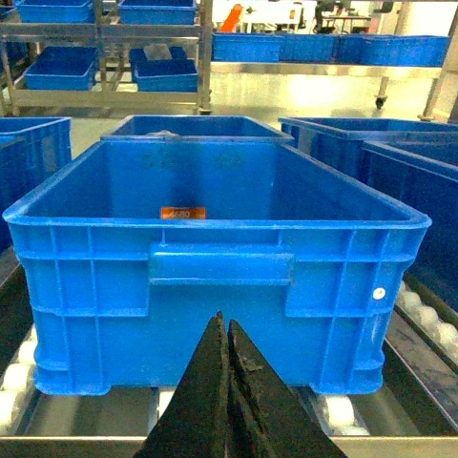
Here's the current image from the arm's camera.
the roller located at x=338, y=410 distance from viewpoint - 32.5 centimeters
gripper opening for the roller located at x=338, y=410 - 2.5 centimeters
